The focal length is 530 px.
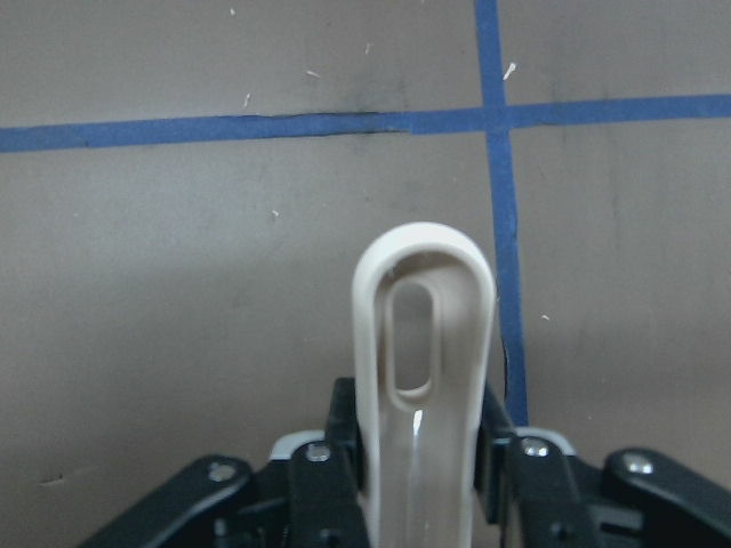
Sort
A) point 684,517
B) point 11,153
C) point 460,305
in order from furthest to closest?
1. point 11,153
2. point 460,305
3. point 684,517

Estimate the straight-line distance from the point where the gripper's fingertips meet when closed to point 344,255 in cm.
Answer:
8.3

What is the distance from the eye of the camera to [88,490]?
8.57 inches

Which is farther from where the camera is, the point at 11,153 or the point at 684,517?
the point at 11,153

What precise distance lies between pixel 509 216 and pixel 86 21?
192 millimetres

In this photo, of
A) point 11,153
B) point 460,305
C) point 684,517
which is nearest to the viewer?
point 684,517

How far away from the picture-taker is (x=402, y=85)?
0.224 meters

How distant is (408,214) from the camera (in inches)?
8.86

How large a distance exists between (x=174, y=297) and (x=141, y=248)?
0.024 m

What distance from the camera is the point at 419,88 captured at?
0.738 ft

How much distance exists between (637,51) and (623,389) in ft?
0.482

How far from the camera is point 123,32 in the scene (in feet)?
0.711

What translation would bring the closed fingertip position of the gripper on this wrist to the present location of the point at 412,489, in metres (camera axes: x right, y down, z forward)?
(0.000, 0.027, 0.002)

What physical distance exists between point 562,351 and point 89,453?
0.662 feet

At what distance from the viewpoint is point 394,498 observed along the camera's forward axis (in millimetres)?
163

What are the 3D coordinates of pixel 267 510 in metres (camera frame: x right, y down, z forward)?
(-0.020, 0.045, 0.101)

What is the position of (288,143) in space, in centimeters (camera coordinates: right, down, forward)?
(-3.6, -5.4, 22.1)

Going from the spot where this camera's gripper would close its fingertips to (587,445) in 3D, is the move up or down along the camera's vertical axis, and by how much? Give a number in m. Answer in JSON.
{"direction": "down", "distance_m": 0.036}

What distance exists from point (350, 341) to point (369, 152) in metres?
0.080

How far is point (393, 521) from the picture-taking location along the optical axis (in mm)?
166

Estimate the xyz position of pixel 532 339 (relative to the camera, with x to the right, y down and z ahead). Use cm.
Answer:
(6.8, 2.9, 22.9)

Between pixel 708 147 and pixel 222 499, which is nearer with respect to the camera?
pixel 222 499

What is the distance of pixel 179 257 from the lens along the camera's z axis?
21.9cm

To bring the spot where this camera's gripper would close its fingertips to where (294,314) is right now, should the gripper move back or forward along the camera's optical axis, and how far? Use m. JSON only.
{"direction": "forward", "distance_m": 0.063}

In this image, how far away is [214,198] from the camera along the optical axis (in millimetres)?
220

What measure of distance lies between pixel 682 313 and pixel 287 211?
0.580ft
